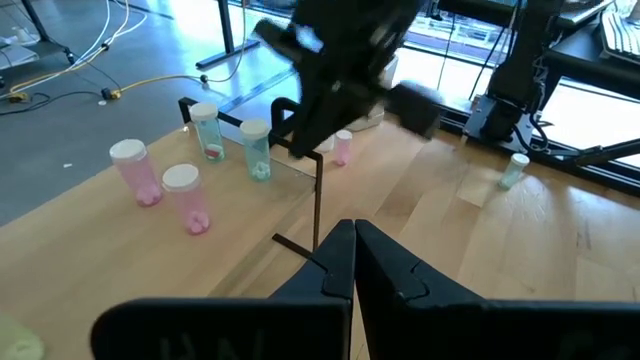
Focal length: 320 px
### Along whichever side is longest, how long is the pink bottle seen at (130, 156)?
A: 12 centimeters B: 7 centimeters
B

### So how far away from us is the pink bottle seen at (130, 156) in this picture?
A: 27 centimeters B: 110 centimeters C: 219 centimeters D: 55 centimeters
A

